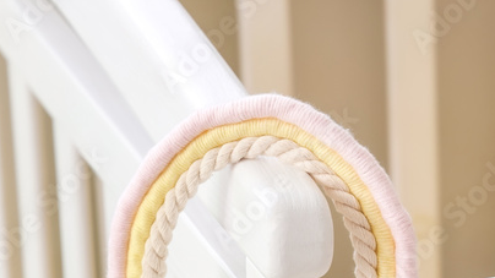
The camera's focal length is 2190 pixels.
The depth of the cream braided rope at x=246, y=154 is 116.2 centimeters.
